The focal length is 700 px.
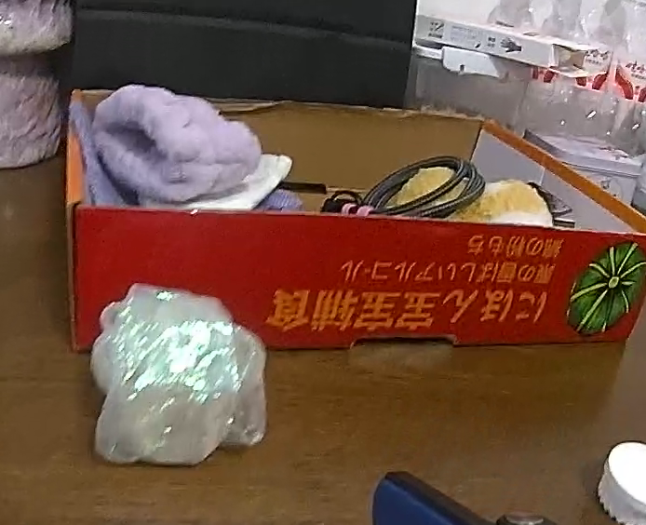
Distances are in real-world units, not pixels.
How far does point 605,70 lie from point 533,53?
0.558 ft

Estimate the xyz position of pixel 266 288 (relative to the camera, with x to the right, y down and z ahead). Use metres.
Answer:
(-0.025, 0.011, 0.302)

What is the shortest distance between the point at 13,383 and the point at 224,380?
0.346 feet

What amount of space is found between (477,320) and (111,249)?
18.6cm

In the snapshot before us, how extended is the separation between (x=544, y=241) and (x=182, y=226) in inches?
7.08

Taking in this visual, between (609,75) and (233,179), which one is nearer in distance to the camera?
(233,179)

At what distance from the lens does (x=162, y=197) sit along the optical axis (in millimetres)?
338

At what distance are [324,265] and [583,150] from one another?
1.247 feet

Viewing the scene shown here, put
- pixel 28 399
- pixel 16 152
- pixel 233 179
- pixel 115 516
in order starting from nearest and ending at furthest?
pixel 115 516, pixel 28 399, pixel 233 179, pixel 16 152

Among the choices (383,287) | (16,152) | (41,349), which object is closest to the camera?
(41,349)

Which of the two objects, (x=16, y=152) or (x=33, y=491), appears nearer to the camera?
(x=33, y=491)

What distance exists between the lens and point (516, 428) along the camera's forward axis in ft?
0.991

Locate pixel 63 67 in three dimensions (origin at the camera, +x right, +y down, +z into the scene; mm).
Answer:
(-195, -155, 498)

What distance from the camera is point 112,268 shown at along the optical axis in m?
0.275

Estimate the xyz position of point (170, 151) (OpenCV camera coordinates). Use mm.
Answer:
(-71, -54, 323)

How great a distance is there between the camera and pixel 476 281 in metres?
0.337

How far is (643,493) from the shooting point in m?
0.245

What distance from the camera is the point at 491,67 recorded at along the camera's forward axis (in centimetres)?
53.6

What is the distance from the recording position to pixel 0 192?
450mm

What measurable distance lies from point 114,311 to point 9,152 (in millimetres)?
325

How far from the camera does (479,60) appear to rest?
0.532 m

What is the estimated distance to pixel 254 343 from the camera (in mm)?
233

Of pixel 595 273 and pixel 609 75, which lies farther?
pixel 609 75
